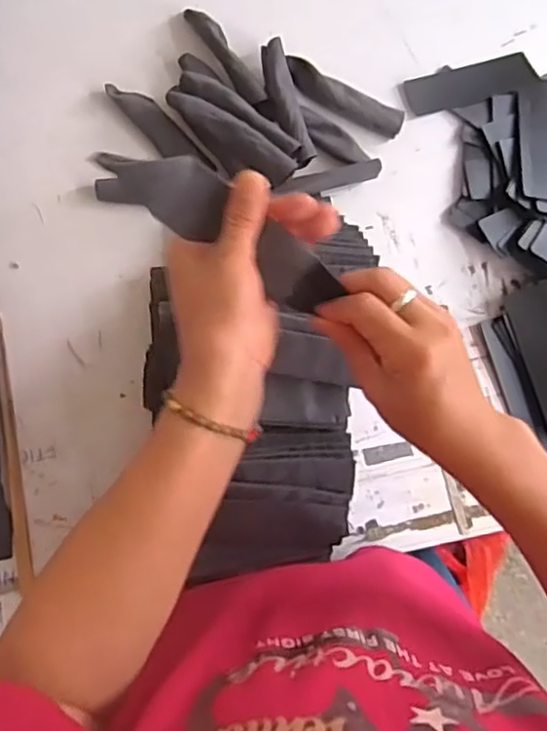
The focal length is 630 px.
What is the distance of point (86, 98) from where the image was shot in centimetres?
64.8

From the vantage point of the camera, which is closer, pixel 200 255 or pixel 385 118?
pixel 200 255

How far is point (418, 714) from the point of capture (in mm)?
330

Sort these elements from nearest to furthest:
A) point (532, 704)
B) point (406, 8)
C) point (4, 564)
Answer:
point (532, 704), point (4, 564), point (406, 8)

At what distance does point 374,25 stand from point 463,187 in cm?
22.2

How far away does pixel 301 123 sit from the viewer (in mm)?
642

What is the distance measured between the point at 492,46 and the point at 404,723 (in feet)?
2.31

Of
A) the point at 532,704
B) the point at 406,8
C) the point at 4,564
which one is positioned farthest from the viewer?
the point at 406,8

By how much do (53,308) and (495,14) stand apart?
2.043 ft

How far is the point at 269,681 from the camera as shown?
0.34 metres

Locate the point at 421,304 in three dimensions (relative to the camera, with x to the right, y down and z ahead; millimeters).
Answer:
(86, -40, 387)

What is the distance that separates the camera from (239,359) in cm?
38.3

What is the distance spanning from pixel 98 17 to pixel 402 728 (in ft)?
2.80

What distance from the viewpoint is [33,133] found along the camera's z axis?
636 millimetres

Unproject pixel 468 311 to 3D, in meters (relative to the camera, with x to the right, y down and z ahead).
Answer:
(0.206, -0.067, 0.714)

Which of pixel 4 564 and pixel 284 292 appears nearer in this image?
pixel 284 292

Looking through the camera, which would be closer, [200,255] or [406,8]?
[200,255]

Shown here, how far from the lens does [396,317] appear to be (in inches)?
14.85

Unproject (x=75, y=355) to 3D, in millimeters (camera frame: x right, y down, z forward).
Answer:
(-207, -14, 639)

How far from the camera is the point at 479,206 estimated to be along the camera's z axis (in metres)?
0.71

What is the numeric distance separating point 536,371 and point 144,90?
519 mm

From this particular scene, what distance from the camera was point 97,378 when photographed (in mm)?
643

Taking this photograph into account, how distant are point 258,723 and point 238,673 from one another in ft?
0.18
